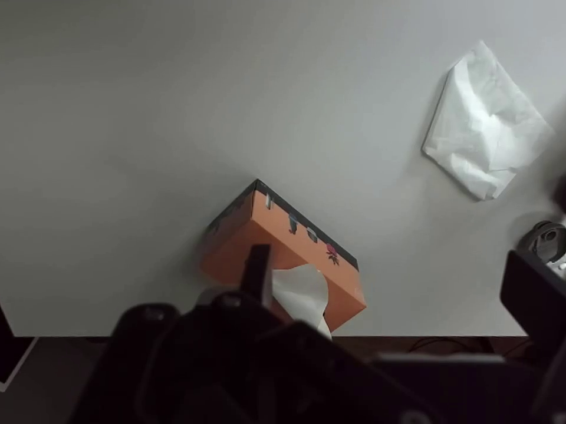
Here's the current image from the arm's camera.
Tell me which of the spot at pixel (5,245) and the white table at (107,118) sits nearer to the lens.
the white table at (107,118)

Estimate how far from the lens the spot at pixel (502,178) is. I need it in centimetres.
66.3 centimetres

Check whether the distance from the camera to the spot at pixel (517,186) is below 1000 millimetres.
yes

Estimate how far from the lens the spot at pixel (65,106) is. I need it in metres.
0.612 metres

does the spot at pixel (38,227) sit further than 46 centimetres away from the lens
yes

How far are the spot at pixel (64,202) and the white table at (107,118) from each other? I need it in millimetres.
168 millimetres

